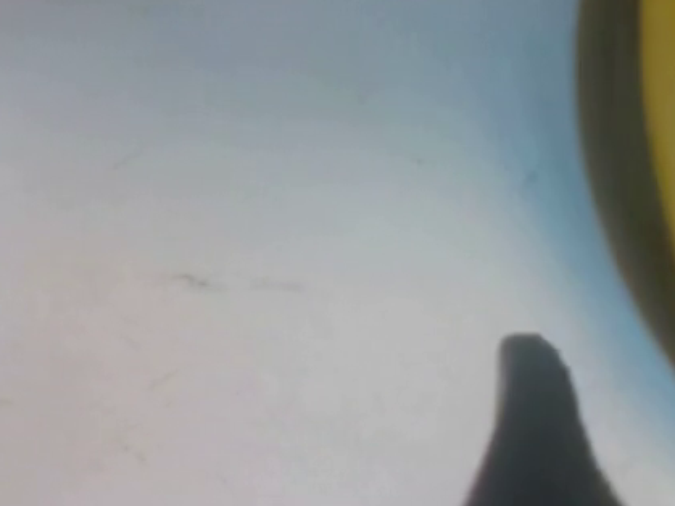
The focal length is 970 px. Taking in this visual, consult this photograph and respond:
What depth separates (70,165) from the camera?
0.664 ft

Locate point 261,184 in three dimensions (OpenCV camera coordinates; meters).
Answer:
(-0.015, -0.014, 0.195)

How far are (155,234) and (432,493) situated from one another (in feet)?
0.254

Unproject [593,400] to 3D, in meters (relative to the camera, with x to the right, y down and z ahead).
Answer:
(0.050, 0.029, 0.189)

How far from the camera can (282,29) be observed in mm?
188

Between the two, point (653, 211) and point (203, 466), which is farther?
point (203, 466)

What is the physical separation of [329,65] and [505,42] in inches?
1.33

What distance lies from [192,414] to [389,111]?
2.98 inches

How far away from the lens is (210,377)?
0.205m

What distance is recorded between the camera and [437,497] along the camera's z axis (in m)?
0.200

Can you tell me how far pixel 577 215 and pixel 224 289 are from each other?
0.072 metres

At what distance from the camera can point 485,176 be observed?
0.185 m

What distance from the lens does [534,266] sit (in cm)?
18.7

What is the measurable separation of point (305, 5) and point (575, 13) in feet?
0.167

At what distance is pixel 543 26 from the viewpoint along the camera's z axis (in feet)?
0.583

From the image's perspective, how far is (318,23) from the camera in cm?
18.7

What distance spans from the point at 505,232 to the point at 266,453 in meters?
0.068

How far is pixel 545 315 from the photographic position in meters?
0.188

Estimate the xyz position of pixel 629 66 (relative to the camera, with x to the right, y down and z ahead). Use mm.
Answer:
(52, -33, 171)
